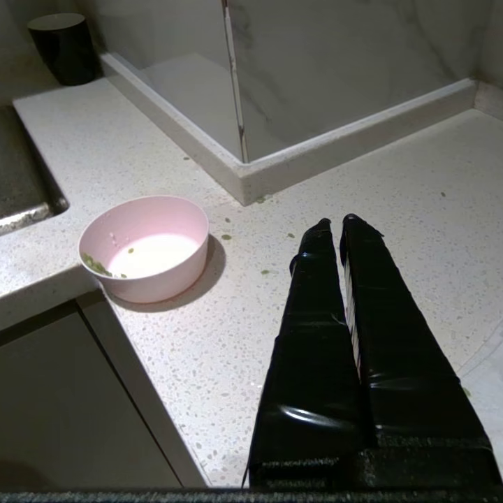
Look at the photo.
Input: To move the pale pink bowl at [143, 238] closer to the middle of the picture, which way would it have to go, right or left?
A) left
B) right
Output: B
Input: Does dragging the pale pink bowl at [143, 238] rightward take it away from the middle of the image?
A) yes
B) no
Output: B
